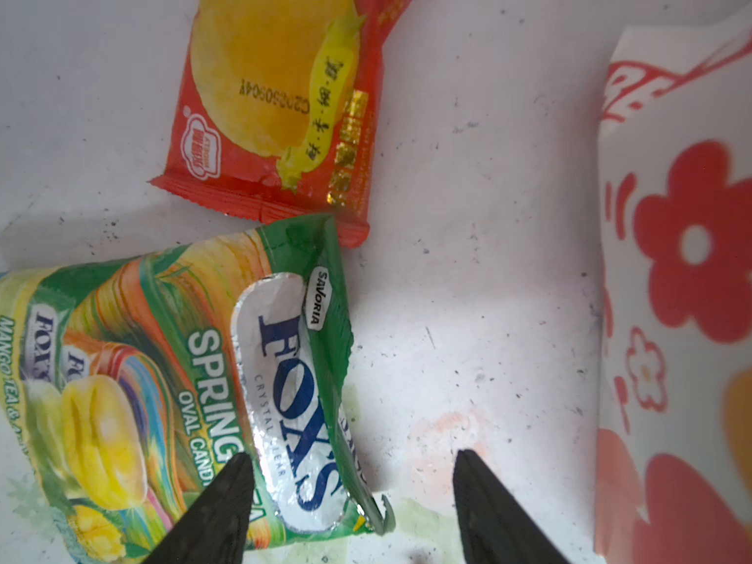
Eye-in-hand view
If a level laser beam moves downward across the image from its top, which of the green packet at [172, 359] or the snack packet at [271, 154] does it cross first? the snack packet
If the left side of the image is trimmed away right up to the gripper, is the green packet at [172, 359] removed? yes
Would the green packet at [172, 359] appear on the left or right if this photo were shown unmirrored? left
